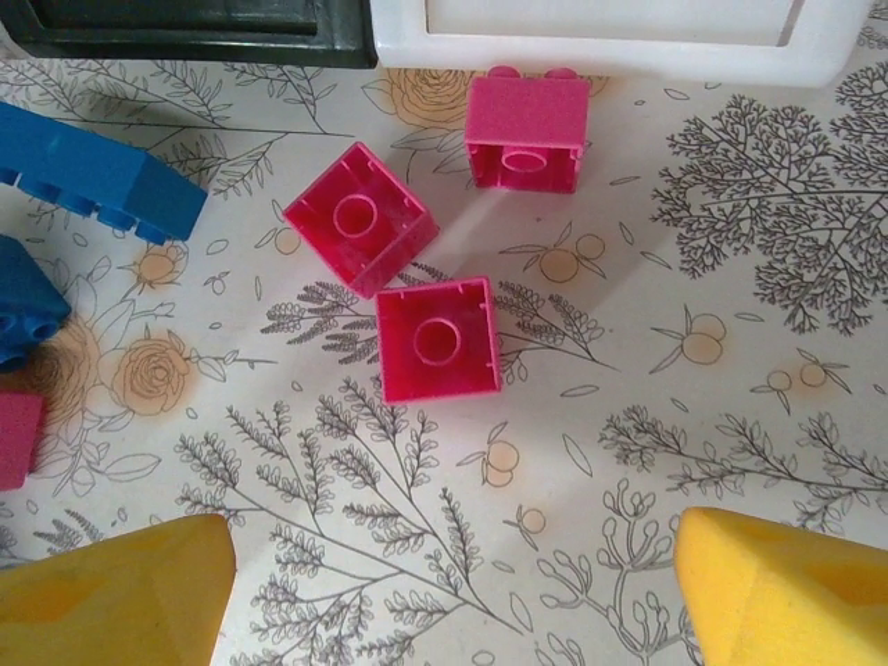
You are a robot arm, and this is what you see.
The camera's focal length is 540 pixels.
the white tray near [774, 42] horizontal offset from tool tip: right 81 mm
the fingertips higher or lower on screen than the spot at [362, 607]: higher
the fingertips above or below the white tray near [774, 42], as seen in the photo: below
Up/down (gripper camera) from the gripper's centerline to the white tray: up
